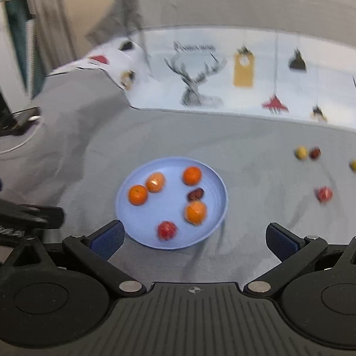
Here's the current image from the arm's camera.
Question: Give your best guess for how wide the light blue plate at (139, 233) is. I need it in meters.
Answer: Somewhere near 0.200 m.

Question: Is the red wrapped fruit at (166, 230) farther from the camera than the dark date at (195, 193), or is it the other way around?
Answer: The dark date is farther.

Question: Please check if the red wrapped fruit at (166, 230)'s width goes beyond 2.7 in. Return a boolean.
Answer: false

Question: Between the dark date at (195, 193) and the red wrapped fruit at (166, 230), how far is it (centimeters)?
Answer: My estimate is 9.1 cm.

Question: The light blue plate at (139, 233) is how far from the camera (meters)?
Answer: Its depth is about 0.352 m.

